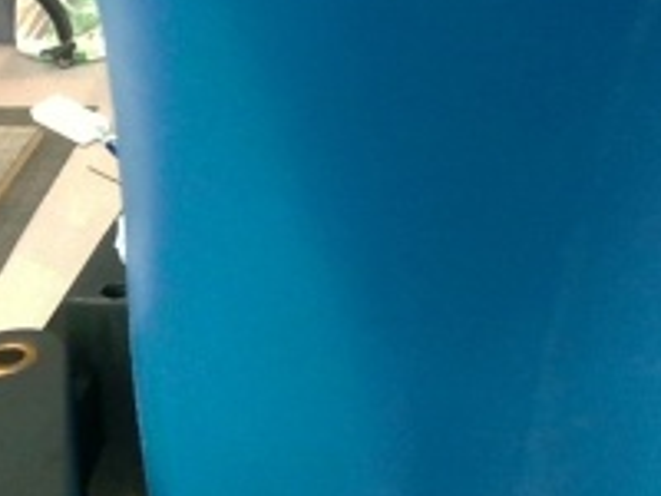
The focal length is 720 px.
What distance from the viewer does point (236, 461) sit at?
0.06 metres

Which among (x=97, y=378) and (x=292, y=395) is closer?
(x=292, y=395)

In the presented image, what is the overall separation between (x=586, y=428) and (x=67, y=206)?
5.457 ft

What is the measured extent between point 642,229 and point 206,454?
0.04 m

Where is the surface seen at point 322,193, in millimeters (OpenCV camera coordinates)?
(-1, -4, 47)

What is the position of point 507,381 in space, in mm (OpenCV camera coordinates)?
(12, 9, 52)

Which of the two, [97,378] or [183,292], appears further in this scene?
[97,378]

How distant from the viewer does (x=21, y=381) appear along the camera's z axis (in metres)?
0.07

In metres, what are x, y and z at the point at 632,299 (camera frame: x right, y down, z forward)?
(0.020, 0.003, 0.050)

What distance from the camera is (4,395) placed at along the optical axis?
0.07 m

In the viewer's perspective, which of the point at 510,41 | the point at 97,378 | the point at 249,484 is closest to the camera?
the point at 510,41

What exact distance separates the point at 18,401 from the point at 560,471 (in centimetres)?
5.0

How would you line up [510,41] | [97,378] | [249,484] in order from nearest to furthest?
[510,41]
[249,484]
[97,378]

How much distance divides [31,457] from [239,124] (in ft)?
0.12

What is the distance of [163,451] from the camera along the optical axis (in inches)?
2.66

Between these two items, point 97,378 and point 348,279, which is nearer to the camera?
point 348,279

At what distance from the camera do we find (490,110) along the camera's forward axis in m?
0.04

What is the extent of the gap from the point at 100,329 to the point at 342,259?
0.05m

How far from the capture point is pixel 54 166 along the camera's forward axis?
5.645ft

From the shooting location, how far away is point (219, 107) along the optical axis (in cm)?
4.6

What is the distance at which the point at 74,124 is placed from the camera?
1.86 metres

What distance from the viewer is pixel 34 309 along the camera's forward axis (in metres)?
1.36

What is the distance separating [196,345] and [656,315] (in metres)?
0.03
